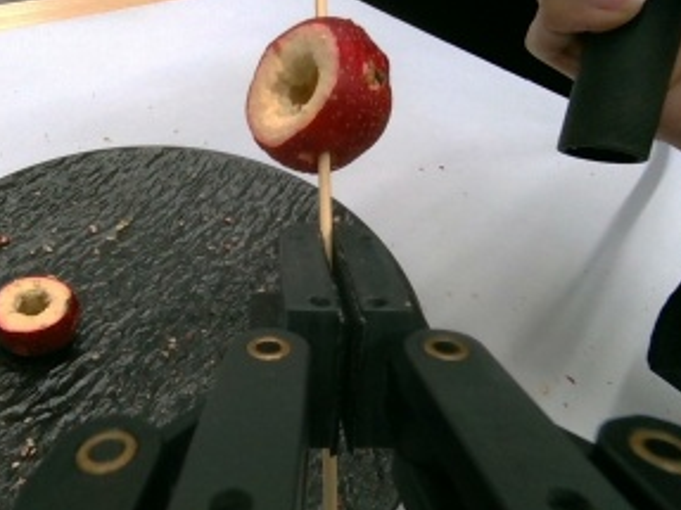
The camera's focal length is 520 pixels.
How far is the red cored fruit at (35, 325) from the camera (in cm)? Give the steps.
True size ≈ 2.9 cm
Endpoints: (35, 276), (35, 354)
Size in the image = 354 − 276 = 78 px
Distance from the camera = focal length × true size / size in the image = 520 × 2.9 / 78 = 19.3 cm
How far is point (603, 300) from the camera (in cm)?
26.7
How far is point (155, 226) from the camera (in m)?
0.243
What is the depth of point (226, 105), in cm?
35.3
